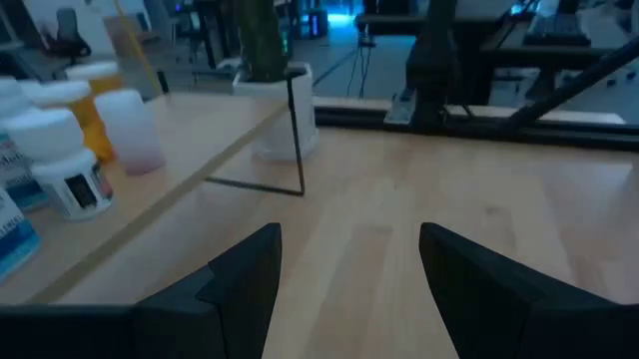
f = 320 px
1. Is the surface at x=591, y=27 nearer to the point the photo was taken from than the surface at x=72, y=15? (Y/N)
Y
2. Please tell me whether the surface at x=224, y=274 or the surface at x=85, y=184 is farther from the camera.
The surface at x=85, y=184
3. What depth does the camera see the surface at x=419, y=64 at in millimetres? No need to be exact.
561 millimeters
4. I want to know how far the surface at x=362, y=310 is from the camera. Give it in millimetres. No need to be exact.
307 millimeters
